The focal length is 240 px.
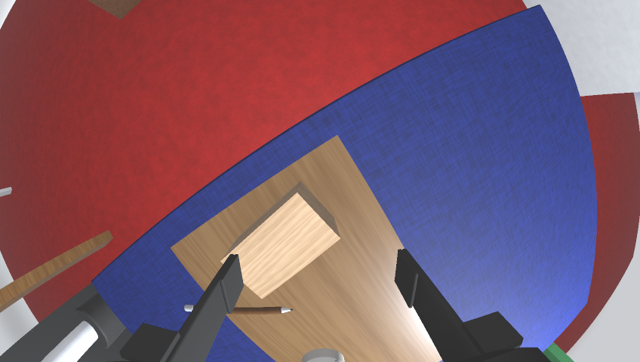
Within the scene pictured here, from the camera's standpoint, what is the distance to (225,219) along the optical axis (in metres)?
0.219

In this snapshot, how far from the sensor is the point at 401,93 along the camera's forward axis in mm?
207

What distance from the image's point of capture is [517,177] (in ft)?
0.738

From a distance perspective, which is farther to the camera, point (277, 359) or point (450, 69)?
point (277, 359)

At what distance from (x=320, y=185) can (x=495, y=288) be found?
0.931 ft

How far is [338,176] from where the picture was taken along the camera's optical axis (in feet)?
0.711

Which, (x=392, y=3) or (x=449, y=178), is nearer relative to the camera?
(x=449, y=178)

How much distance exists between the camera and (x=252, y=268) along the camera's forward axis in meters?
0.172

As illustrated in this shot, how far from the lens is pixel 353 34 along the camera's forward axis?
3.204ft

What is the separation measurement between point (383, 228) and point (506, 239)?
178 mm

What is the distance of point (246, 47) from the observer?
968 mm

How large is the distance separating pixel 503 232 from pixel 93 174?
180.6 centimetres

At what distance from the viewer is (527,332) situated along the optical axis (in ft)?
0.912

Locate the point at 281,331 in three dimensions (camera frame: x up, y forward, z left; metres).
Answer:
(-0.176, 0.243, 0.045)

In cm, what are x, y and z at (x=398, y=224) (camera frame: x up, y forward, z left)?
(-4.3, 22.7, -7.8)

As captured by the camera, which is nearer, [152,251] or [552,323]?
[152,251]

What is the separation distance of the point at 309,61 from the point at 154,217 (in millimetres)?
1121
